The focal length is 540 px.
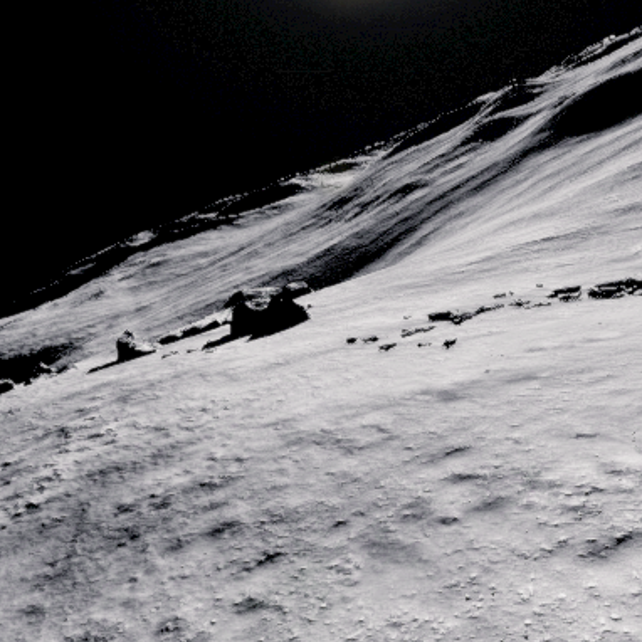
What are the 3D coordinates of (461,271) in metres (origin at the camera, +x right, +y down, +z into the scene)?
(11.76, -4.22, 44.69)

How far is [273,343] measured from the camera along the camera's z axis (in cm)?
3262

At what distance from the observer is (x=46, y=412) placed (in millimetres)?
31681

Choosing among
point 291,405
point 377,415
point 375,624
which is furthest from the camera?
point 291,405

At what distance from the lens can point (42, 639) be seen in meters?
10.5

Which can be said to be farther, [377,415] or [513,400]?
[377,415]

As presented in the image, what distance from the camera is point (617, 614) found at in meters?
6.17

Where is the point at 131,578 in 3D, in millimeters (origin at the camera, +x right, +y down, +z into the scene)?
(-3759, 5094, 11247)

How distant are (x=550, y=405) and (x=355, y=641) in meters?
6.65

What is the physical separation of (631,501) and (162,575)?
8390mm

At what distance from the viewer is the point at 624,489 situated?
8.12 metres

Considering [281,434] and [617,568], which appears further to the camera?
[281,434]

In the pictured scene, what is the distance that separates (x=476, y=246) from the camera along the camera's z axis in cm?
5790

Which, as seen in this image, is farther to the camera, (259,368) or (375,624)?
(259,368)

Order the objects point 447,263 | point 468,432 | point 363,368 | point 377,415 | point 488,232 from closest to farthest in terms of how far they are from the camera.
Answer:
1. point 468,432
2. point 377,415
3. point 363,368
4. point 447,263
5. point 488,232

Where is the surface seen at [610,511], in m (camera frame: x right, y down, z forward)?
(4.06, 2.65, 7.76)

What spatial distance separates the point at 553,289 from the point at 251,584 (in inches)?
972

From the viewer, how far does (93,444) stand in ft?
71.5

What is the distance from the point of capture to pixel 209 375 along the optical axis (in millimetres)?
26563

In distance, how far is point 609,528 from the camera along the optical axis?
746 cm

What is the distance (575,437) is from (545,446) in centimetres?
57

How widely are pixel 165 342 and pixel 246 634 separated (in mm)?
48692

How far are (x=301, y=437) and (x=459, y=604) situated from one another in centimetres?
786
